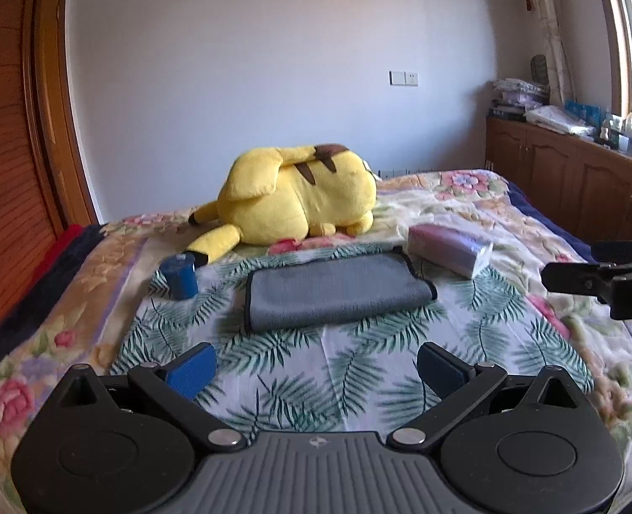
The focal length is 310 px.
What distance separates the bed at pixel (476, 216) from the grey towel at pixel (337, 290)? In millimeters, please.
534

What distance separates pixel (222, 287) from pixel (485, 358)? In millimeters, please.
444

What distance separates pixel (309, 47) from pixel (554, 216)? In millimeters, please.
1526

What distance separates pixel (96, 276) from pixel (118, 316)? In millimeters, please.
167

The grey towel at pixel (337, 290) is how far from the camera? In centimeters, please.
49.6

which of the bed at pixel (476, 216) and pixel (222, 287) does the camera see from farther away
bed at pixel (476, 216)

